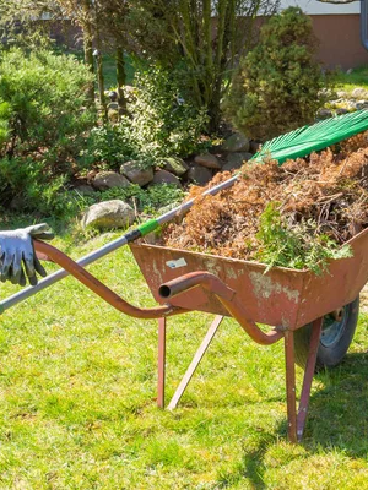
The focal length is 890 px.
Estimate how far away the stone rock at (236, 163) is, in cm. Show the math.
Opposite edges: (223, 171), (251, 154)
True size ~ 31.6 cm
Apparent size = sqrt((251 - 223)**2 + (171 - 154)**2) = 33 px
Distance = focal length * true size / apparent size = 890 * 31.6 / 33 = 852.2 cm
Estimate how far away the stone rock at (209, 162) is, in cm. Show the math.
Opposite edges: (194, 157), (221, 167)
True size ~ 27.1 cm
Apparent size = sqrt((221 - 194)**2 + (167 - 157)**2) = 29 px
Distance = focal length * true size / apparent size = 890 * 27.1 / 29 = 831.7 cm
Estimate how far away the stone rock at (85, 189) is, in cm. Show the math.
Opposite edges: (73, 189), (95, 191)
True size ~ 18.7 cm
Apparent size = sqrt((95 - 73)**2 + (191 - 189)**2) = 22 px
Distance = focal length * true size / apparent size = 890 * 18.7 / 22 = 756.5 cm
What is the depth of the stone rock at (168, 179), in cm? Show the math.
Opposite edges: (152, 179), (181, 182)
True size ~ 25.7 cm
Apparent size = sqrt((181 - 152)**2 + (182 - 179)**2) = 29 px
Distance = focal length * true size / apparent size = 890 * 25.7 / 29 = 788.7 cm
